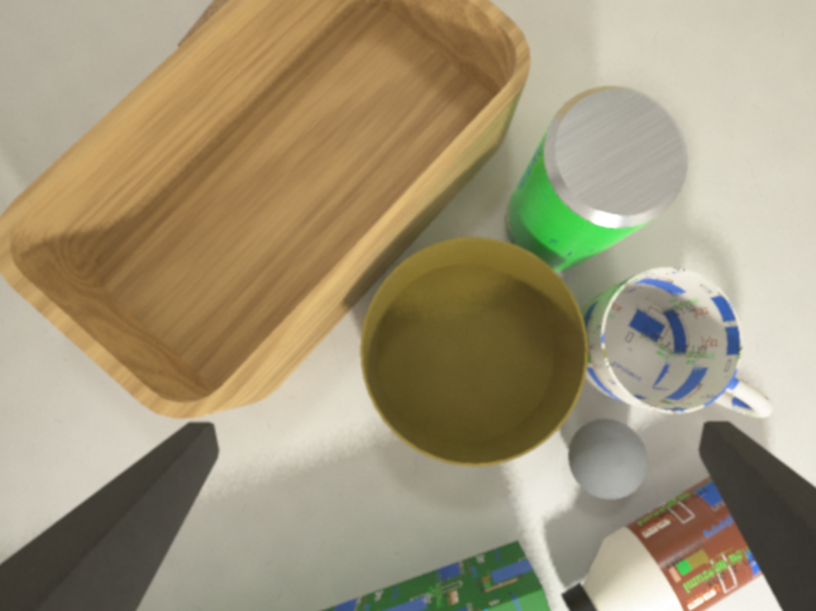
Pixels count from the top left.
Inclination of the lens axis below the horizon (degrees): 84
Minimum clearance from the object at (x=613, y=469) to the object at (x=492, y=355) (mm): 22
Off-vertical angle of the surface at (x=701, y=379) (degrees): 2
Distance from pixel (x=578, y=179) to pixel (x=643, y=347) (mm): 157
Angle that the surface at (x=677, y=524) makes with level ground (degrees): 58
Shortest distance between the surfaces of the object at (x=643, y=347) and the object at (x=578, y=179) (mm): 20
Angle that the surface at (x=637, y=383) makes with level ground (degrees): 0
